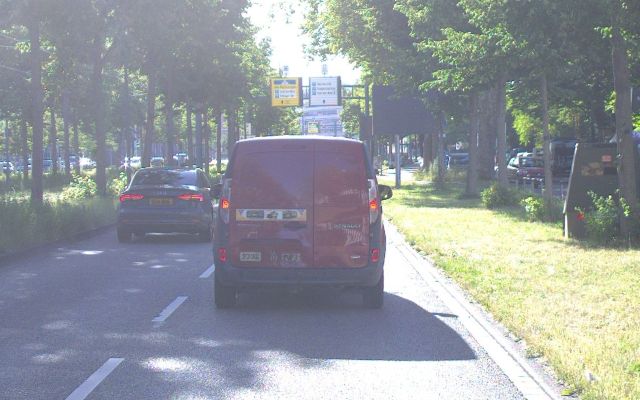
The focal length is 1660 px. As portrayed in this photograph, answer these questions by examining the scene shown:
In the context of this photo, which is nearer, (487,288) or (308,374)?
(308,374)

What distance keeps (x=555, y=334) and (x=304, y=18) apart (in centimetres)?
6588

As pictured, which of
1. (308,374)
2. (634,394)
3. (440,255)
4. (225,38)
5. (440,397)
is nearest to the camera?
(634,394)

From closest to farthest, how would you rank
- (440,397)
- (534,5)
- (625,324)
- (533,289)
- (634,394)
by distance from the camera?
1. (634,394)
2. (440,397)
3. (625,324)
4. (533,289)
5. (534,5)

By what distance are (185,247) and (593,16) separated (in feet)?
34.0

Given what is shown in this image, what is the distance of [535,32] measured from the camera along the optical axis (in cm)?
3386

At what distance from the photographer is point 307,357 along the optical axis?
43.2 feet

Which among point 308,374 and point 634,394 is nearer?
point 634,394

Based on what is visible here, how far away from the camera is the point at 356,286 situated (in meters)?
16.0

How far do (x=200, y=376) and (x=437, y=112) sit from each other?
5975 cm

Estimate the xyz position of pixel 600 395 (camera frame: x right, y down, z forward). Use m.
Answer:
(1.75, 1.21, 10.38)

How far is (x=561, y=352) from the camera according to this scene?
1258 centimetres

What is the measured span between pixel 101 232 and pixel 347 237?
16912 mm

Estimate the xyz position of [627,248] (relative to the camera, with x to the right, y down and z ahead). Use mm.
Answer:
(4831, 752, 26046)

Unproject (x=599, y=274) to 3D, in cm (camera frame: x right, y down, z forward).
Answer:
(355, 94, 2108)

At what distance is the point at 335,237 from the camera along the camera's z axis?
16023 mm

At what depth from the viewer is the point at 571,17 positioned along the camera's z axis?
112ft

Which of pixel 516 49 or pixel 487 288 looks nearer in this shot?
pixel 487 288

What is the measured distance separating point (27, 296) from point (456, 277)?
5955mm

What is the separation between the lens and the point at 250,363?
12745 millimetres

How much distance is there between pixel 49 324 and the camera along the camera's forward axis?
15885mm

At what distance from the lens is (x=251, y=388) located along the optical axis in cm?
1138

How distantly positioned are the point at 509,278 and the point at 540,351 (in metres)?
7.33
